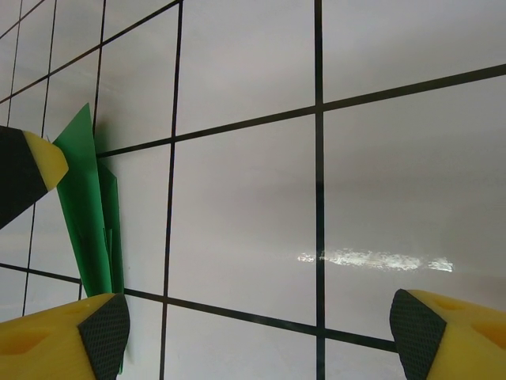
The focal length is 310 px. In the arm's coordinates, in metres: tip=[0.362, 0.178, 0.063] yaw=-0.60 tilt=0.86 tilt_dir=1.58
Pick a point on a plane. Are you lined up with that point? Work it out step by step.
Plane: at (91, 214)
Spot straight below the gripper: (326, 292)
Offset right in the picture ≈ -0.175 m
Offset up in the picture ≈ 0.049 m
Picture right, in the arm's axes = (cos(yaw), sin(yaw)) = (cos(-0.60), sin(-0.60)) = (0.825, -0.565)
Picture up, in the arm's axes = (-sin(yaw), cos(yaw)) = (0.565, 0.825)
Move = offset right * picture right + offset up * picture up = -0.175 * (0.825, -0.565) + 0.049 * (0.565, 0.825) = (-0.117, 0.139) m
New position = tip + move = (0.362, 0.178) + (-0.117, 0.139) = (0.245, 0.317) m
Length of the move = sqrt((-0.117)^2 + 0.139^2) = 0.182 m
Lined up (within 0.02 m)? 0.182 >= 0.02, so no
